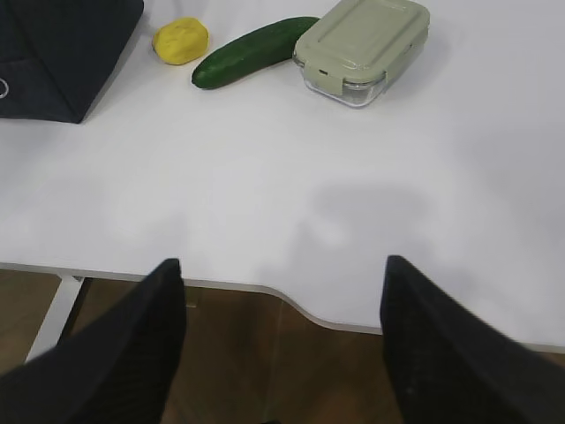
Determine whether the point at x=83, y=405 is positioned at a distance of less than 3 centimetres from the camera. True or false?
False
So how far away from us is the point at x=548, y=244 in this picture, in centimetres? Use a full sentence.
The range from the camera to the point at x=548, y=244 is 36.0 centimetres.
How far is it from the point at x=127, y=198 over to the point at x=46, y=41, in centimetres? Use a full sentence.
distance from the point at x=127, y=198 to the point at x=46, y=41 is roughly 17.4 centimetres
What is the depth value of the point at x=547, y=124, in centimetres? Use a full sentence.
Relative to the camera, the point at x=547, y=124 sits at a depth of 43.2 centimetres.
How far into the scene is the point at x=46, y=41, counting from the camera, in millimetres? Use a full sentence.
The z-distance from the camera to the point at x=46, y=41 is 432 millimetres.
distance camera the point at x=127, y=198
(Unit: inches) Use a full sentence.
Seen from the camera, the point at x=127, y=198 lies at a depth of 16.9 inches.
